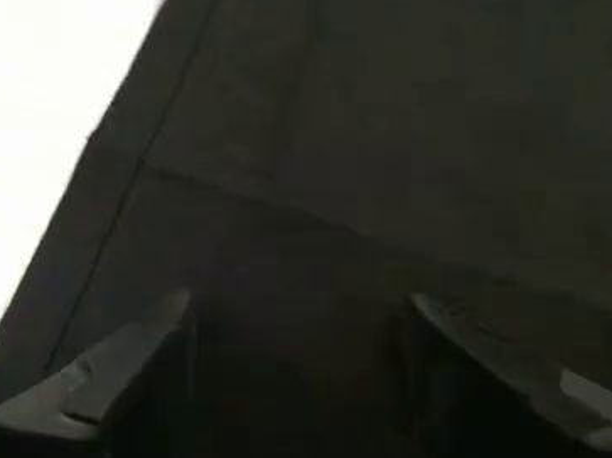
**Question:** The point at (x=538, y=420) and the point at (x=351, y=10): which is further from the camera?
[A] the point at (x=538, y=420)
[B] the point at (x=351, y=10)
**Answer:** B

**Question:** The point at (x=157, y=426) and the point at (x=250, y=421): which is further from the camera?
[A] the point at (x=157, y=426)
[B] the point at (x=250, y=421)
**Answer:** B

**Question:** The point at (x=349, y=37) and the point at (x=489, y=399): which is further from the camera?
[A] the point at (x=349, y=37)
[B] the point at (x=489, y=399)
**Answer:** A

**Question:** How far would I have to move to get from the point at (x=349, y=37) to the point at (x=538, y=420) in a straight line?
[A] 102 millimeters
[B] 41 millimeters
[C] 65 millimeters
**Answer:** A

